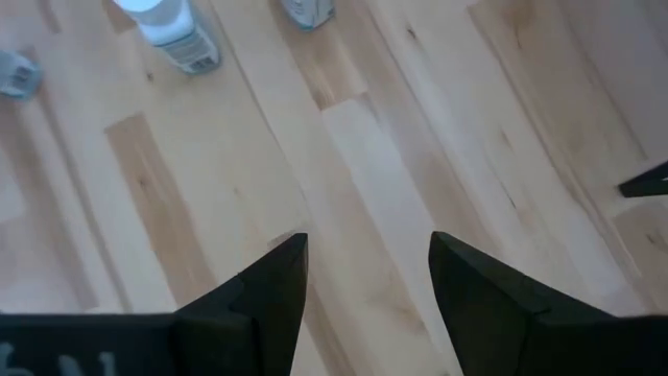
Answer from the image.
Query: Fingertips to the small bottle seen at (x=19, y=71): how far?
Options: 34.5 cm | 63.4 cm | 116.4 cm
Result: 34.5 cm
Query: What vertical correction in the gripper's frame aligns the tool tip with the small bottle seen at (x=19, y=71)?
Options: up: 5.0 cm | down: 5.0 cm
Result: up: 5.0 cm
